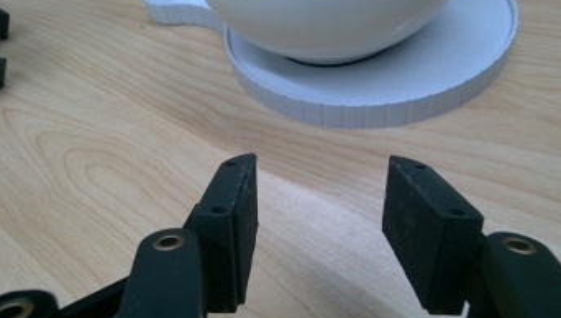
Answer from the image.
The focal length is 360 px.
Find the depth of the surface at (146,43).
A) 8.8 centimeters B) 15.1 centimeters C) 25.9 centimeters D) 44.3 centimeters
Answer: C) 25.9 centimeters
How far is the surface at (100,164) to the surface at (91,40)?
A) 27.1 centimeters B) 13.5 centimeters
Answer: B) 13.5 centimeters
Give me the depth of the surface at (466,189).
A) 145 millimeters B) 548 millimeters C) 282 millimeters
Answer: A) 145 millimeters
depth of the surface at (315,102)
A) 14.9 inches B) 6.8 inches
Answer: B) 6.8 inches
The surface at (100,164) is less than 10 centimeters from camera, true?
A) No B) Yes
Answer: A) No
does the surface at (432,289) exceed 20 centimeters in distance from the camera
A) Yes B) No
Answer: B) No
